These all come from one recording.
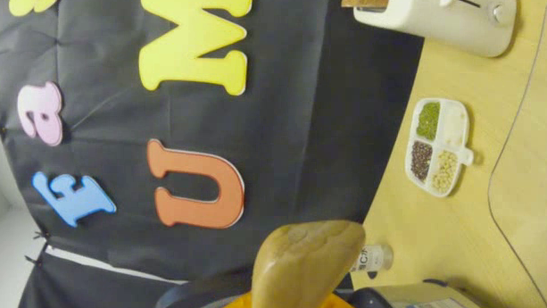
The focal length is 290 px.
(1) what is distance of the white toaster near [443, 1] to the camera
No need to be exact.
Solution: 22 cm
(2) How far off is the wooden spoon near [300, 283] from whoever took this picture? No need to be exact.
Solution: 8 cm
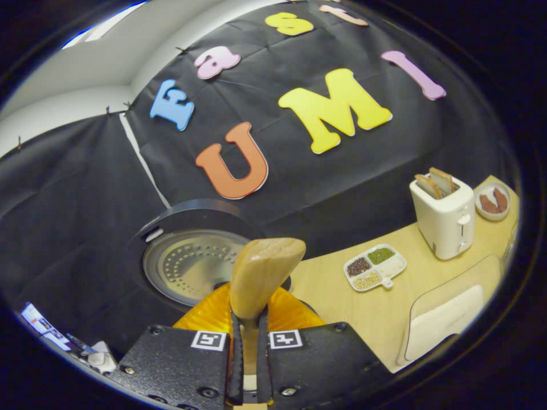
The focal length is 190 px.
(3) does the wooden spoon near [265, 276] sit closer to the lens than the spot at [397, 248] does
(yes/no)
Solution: yes
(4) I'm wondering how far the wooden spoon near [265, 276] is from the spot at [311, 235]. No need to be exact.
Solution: 65 cm
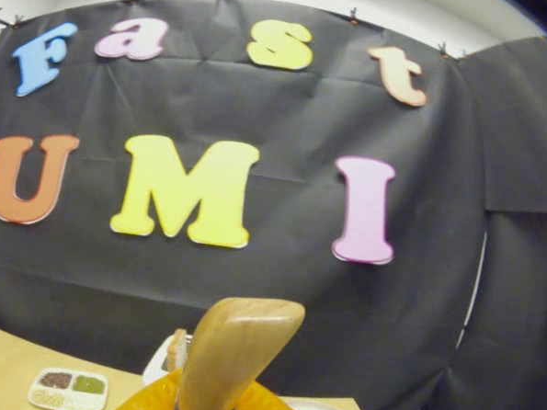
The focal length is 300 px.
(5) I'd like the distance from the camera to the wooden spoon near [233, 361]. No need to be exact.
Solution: 8 cm
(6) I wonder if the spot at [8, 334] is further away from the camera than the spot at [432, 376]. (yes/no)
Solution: no
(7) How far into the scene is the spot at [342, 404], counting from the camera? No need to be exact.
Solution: 55 cm
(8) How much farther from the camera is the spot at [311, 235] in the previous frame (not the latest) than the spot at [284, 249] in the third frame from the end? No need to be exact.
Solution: 62 cm
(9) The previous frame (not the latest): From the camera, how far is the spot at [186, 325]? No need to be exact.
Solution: 7 cm
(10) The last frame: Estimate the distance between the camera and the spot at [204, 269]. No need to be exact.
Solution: 69 cm
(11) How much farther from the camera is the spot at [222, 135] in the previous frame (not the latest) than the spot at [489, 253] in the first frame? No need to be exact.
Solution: 44 cm
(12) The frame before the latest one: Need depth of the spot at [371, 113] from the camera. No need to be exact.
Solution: 52 cm
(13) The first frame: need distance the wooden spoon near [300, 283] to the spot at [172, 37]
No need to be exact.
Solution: 70 cm
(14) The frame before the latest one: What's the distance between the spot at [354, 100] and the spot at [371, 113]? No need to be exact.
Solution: 8 cm
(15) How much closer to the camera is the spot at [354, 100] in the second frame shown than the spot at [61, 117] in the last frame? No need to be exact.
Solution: 14 cm
